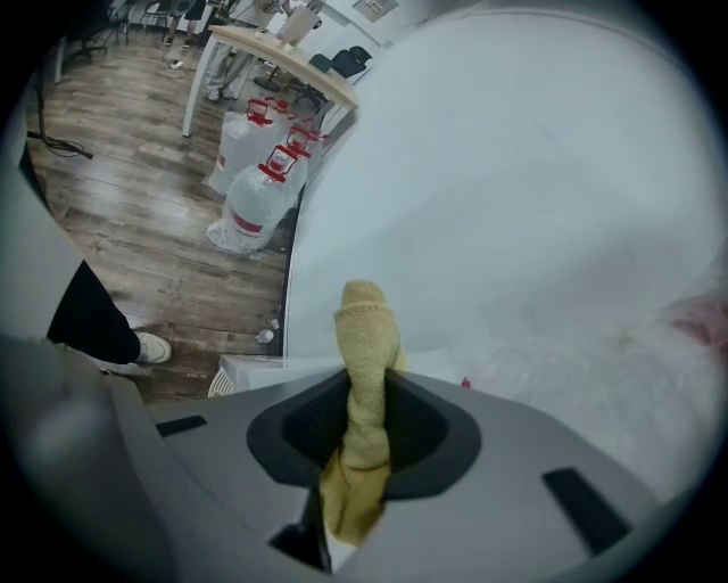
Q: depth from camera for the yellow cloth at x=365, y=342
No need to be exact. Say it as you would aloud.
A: Ten centimetres.
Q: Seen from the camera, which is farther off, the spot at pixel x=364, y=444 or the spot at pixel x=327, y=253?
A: The spot at pixel x=327, y=253.
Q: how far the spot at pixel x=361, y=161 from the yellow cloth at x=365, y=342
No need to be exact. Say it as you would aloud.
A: Seventy-six centimetres.
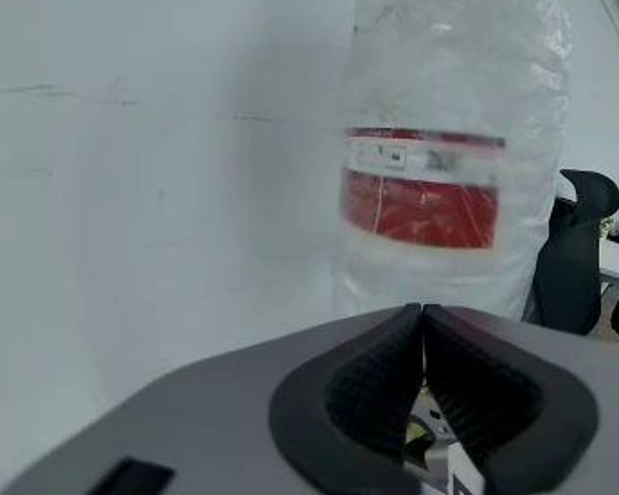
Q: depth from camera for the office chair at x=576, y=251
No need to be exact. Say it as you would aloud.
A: Fifty-seven centimetres.
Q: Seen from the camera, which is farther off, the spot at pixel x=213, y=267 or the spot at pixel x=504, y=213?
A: The spot at pixel x=213, y=267.
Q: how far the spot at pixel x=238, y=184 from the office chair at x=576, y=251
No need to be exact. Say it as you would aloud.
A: Ninety-one centimetres.
